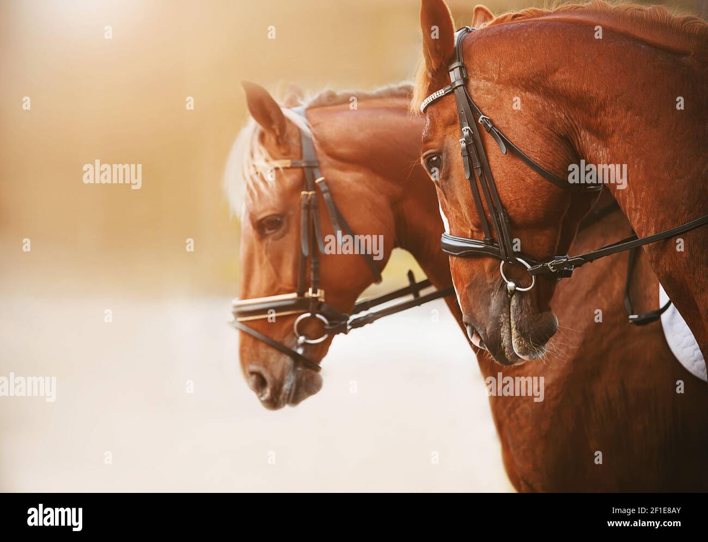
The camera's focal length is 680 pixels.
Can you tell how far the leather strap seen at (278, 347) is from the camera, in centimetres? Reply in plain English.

The z-distance from the camera to the leather strap seen at (278, 347) is 134.4 centimetres.

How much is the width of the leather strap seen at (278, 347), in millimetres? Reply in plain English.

The leather strap seen at (278, 347) is approximately 14 millimetres in width.

